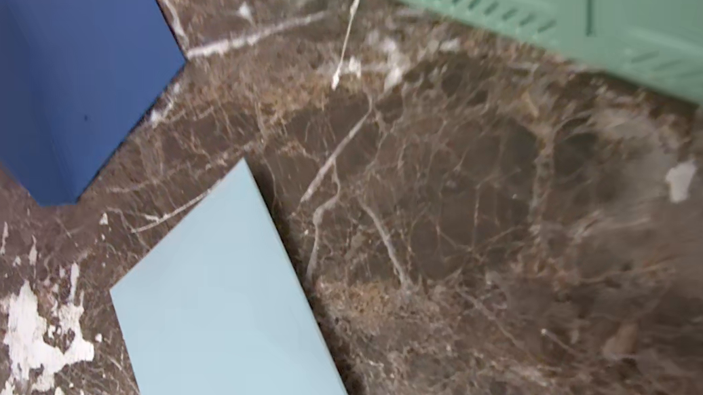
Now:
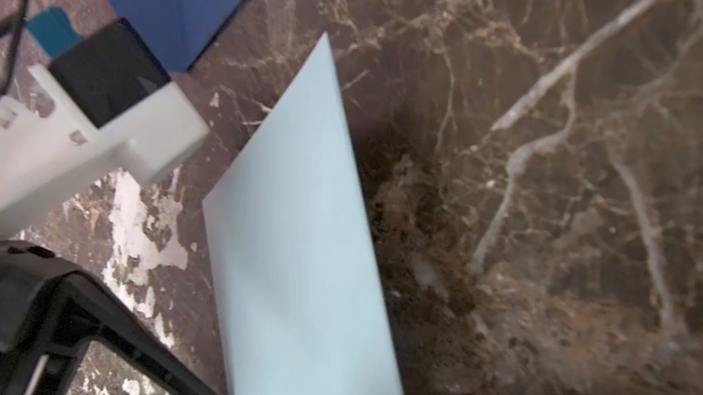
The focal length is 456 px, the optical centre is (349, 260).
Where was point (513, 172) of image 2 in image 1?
[316, 223]
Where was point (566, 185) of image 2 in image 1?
[344, 223]
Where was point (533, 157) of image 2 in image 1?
[324, 212]
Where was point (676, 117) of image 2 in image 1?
[383, 178]
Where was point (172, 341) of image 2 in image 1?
out of view
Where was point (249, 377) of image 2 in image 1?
out of view
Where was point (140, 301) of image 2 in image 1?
out of view
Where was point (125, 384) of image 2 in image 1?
out of view
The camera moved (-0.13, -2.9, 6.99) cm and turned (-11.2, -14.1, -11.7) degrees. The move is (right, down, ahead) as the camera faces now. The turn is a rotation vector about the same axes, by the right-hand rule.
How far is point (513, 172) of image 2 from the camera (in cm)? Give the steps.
Same point in image 1: (316, 223)
Lens distortion: small
Without the rotation = (316, 223) rotated by (11.2, 14.1, 11.7) degrees = (448, 135)
Parallax in x = 448 − 513 = -65 px
Pixels from centre = 448 − 349 = 99 px
Depth = (focal length × move right − pixels from centre × move ahead) / parallax = (456 × (-0.13) − 99 × 6.99) / (-65) = (-59.28 − 692.01) / (-65) = -751.29 / (-65) = 11.6 cm
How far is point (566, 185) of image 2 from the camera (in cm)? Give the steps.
Same point in image 1: (344, 223)
Lens distortion: small
Without the rotation = (344, 223) rotated by (11.2, 14.1, 11.7) degrees = (478, 140)
Parallax in x = 478 − 566 = -88 px
Pixels from centre = 478 − 349 = 129 px
Depth = (focal length × move right − pixels from centre × move ahead) / parallax = (456 × (-0.13) − 129 × 6.99) / (-88) = (-59.28 − 901.71) / (-88) = -960.99 / (-88) = 10.9 cm
